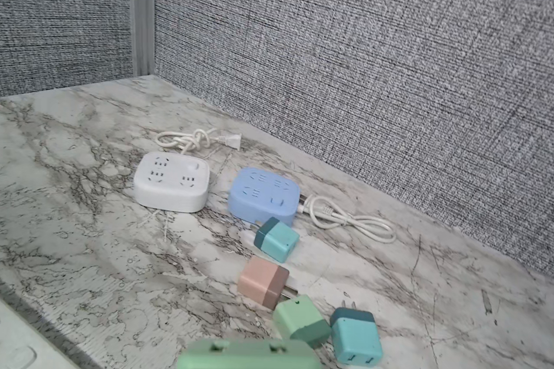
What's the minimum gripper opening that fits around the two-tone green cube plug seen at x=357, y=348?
roughly 4 centimeters
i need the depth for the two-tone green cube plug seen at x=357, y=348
Its depth is about 27 centimeters.
